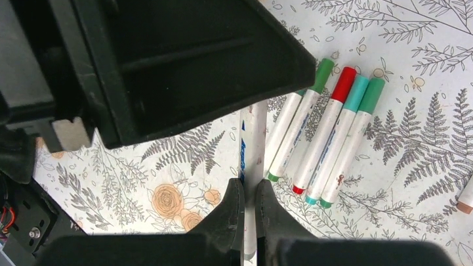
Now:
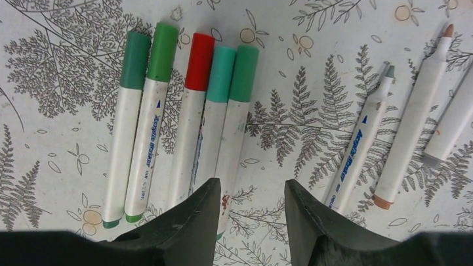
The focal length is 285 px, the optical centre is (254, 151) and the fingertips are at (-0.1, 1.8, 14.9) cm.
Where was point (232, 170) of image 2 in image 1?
[349, 159]
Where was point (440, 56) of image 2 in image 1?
out of view
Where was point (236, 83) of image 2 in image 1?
[365, 100]
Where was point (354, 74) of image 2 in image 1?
[453, 107]
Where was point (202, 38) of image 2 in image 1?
[349, 70]
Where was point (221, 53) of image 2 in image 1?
[359, 80]
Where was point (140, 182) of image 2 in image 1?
[286, 154]
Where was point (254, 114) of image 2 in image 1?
[373, 124]
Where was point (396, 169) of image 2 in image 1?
out of view
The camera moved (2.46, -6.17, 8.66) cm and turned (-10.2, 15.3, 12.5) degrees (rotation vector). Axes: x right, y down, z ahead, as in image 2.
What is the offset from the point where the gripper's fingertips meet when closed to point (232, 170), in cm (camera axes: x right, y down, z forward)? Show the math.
Same point in image 1: (349, 159)
Lens distortion: small
Without the rotation = (349, 159) rotated by (10.2, -15.3, -12.5) degrees = (265, 97)
Disparity in y = 97 - 170 = -73 px
Pixels from centre = 97 - 151 = -54 px
Depth = (focal length * move down - pixels from centre * move ahead) / disparity = (285 * (-6.17) - (-54) * 8.66) / (-73) = (-1758.45 - (-467.64)) / (-73) = -1290.81 / (-73) = 17.7 cm
Right of the camera = (x - centre x) * depth / focal length = (232 - 254) * 17.7 / 285 = -1.4 cm
Down from the camera = (y - centre y) * depth / focal length = (170 - 151) * 17.7 / 285 = 1.2 cm
From the fingertips = (right, down, depth) - fingertips = (-1.4, 1.2, 17.7) - (-0.1, 1.8, 14.9) = (-1.3, -0.6, 2.8) cm
Between the fingers? no
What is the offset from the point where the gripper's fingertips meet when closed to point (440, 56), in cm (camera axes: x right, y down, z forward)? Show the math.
Same point in image 1: out of view, so can't triangulate
Depth ≈ 15.7 cm
Right of the camera ≈ 10.4 cm
Down from the camera ≈ -5.3 cm
From the fingertips = (right, down, depth) - fingertips = (10.4, -5.3, 15.7) - (-0.1, 1.8, 14.9) = (10.5, -7.1, 0.8) cm
Between the fingers? no
